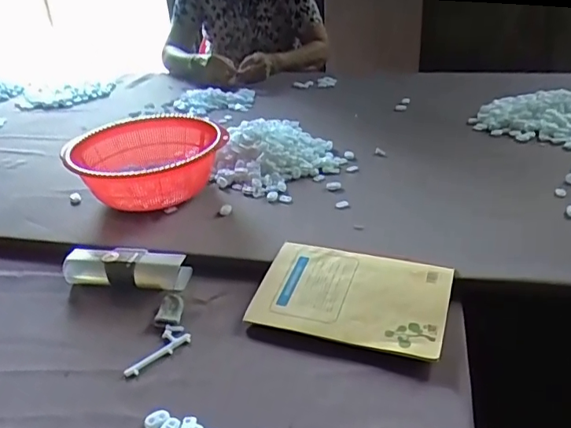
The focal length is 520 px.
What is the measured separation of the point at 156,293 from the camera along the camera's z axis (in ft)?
2.075

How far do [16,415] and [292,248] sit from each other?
0.348 metres

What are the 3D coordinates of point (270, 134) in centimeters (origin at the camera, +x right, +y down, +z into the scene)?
(-2.7, -14.6, 95.2)

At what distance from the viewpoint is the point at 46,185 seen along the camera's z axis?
909mm

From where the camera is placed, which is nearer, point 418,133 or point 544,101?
point 418,133

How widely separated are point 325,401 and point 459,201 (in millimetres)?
746

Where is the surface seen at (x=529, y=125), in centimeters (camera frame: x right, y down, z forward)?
(47.0, -17.0, 100.0)

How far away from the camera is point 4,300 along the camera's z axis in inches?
25.98

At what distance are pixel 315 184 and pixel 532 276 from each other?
36.6 centimetres

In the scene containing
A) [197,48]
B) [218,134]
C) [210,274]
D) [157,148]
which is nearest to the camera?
[210,274]

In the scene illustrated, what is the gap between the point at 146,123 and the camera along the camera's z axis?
89.8 cm

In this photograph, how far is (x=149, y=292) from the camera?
63.9 centimetres

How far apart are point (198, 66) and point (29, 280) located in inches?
35.71

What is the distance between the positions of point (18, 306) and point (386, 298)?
1.481 feet

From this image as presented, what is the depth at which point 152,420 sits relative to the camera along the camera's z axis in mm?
470

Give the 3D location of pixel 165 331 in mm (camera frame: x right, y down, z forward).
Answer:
(-133, 131, 577)

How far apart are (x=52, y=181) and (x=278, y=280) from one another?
526mm

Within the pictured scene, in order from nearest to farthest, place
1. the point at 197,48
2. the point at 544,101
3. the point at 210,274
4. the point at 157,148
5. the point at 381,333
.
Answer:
the point at 381,333
the point at 210,274
the point at 157,148
the point at 544,101
the point at 197,48

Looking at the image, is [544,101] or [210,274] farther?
[544,101]

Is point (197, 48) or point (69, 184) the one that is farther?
point (197, 48)

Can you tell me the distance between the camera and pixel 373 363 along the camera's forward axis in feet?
1.699

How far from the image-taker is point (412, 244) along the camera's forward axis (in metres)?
1.231

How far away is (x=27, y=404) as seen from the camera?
0.504 metres
